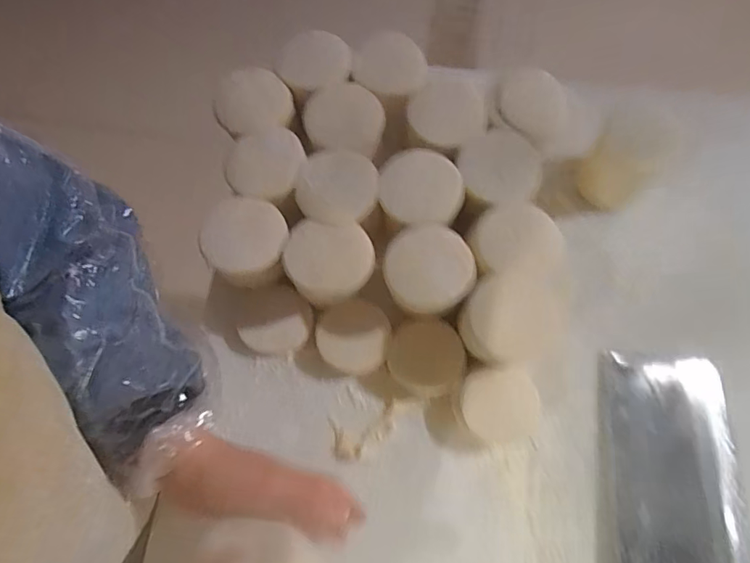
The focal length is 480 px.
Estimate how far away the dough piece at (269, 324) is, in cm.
44.1
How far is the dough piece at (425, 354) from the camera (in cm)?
41.3
